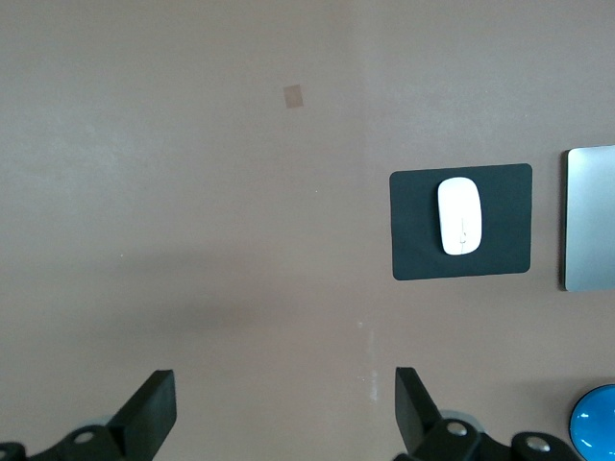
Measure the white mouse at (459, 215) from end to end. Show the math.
Real size ~ 11.2 cm
Edge pixels: (456, 177), (463, 253)
Size in pixels = sqrt((463 - 456)**2 + (253 - 177)**2) = 76 px
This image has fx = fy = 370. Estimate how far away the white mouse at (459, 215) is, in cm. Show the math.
Depth = focal length * real size / size in pixels = 370 * 11.2 / 76 = 54.5 cm
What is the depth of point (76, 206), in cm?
54.6
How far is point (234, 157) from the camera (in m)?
0.533
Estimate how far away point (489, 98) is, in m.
0.517
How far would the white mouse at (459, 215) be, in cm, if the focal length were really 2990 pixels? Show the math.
Depth = focal length * real size / size in pixels = 2990 * 11.2 / 76 = 440.6 cm
